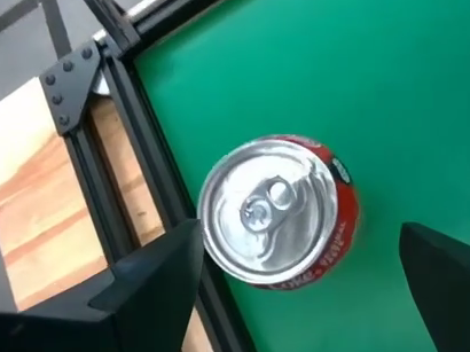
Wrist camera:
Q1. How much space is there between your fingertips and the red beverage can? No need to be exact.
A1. 1 in.

